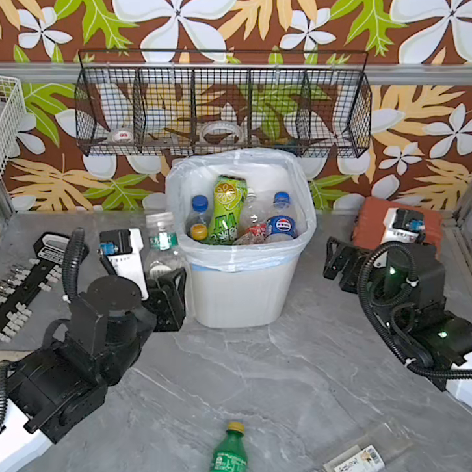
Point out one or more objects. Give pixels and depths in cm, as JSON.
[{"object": "clear tape roll", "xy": [216, 132], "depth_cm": 99.8}]
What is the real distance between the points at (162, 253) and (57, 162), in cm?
59.5
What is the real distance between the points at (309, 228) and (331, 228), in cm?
43.3
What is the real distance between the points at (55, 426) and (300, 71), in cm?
77.2
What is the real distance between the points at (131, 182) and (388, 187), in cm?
64.7
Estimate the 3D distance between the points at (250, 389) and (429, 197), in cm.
70.9
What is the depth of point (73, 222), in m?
1.228
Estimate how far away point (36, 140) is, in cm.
109.0
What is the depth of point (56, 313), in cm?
104.1
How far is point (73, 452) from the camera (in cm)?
85.9
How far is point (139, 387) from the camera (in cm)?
94.0
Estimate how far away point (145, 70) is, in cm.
92.2
